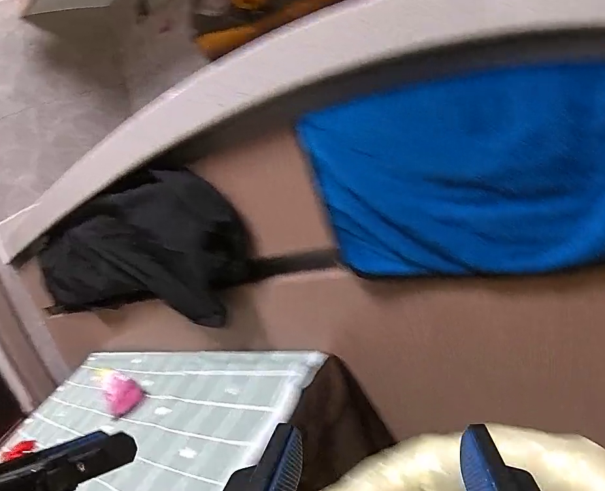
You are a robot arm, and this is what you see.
[INFO] the spot at column 260, row 392 or the spot at column 352, row 90 in front: The spot at column 352, row 90
[INFO] the blue towel @ column 518, row 174 camera range: 274mm
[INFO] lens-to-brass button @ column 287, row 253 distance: No brass button in this image
[INFO] black garment pixel: column 146, row 240
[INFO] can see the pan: No
